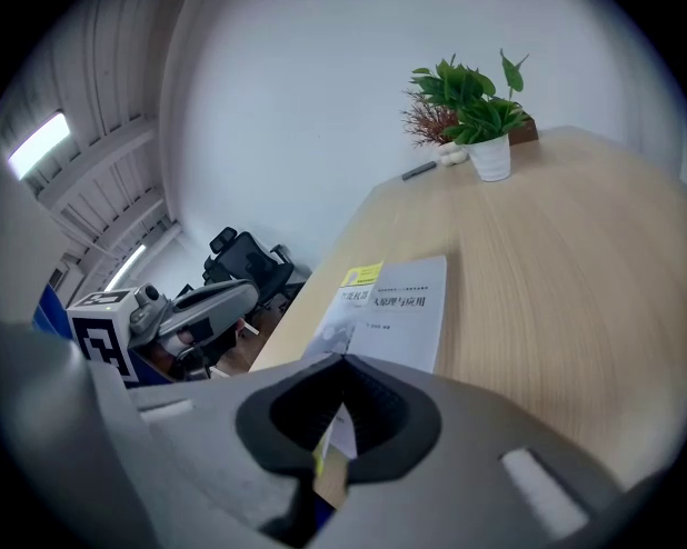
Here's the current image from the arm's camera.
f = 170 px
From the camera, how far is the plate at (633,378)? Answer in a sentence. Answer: I don't see any plate in this image.
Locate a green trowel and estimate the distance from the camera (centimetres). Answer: I don't see the green trowel anywhere in the frame.
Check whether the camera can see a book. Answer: yep
